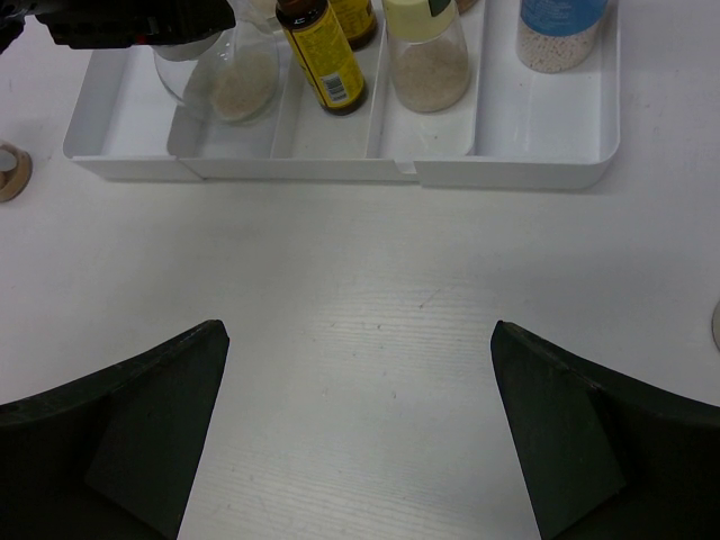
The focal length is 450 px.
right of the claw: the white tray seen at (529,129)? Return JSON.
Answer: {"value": true}
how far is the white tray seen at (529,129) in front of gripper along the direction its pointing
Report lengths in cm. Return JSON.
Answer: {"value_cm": 22.6}
